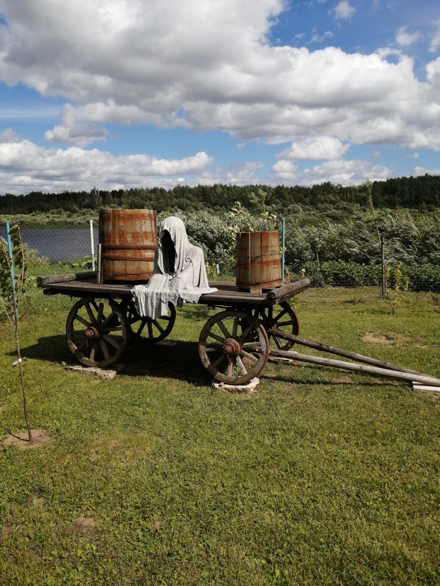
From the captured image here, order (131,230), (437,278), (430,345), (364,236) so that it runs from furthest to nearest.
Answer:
1. (364,236)
2. (437,278)
3. (430,345)
4. (131,230)

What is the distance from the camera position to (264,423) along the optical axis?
473 cm

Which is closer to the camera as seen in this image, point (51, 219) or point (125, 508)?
point (125, 508)

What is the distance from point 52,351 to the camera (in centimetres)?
761

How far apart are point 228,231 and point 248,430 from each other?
20.7 ft

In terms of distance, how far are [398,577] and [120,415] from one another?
333cm

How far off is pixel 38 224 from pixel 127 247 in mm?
33382

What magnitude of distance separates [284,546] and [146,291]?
3.64m

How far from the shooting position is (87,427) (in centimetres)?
473

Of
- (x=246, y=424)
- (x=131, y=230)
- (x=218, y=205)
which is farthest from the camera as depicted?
(x=218, y=205)

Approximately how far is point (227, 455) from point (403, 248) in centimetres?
1436

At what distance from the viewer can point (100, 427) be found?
4.73m

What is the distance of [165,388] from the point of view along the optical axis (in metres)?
5.82

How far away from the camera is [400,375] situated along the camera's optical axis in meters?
5.46

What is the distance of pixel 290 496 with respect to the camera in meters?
3.49

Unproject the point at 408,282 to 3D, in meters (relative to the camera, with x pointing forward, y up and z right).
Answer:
(11.55, 0.30, 5.22)

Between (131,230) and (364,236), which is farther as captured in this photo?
(364,236)

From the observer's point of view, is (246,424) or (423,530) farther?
(246,424)

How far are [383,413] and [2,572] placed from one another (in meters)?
4.04

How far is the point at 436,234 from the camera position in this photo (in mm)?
15406

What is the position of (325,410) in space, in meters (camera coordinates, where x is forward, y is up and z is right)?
(5.04, -1.43, 1.28)

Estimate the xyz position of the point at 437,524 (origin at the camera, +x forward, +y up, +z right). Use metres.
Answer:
(3.16, -1.76, 1.65)

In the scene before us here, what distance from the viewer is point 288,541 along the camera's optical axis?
302cm
